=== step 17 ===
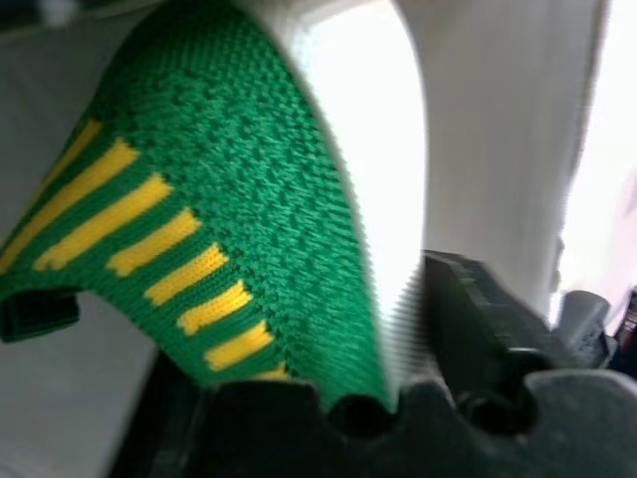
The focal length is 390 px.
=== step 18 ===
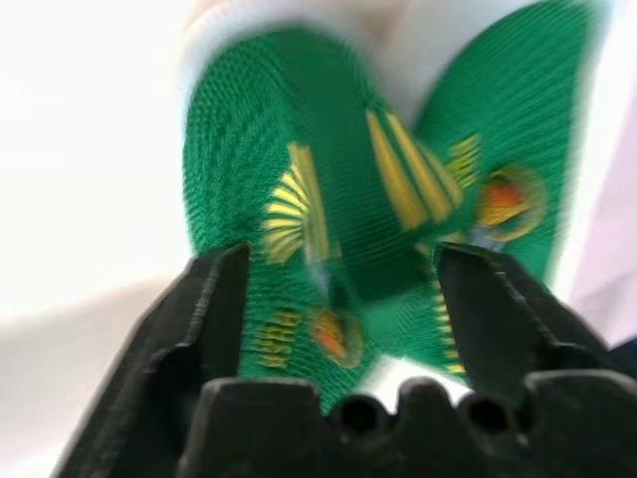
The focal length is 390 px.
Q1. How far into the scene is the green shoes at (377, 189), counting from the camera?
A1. 10.5 centimeters

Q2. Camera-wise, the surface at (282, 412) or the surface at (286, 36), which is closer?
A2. the surface at (282, 412)

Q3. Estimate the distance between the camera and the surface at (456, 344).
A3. 9.5 centimeters

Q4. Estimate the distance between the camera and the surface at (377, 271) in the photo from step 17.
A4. 7.0 centimeters

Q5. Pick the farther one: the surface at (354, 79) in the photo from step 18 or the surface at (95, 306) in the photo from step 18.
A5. the surface at (95, 306) in the photo from step 18

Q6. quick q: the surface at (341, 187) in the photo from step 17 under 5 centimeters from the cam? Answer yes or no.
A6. no

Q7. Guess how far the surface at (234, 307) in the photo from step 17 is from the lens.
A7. 6.3 centimeters

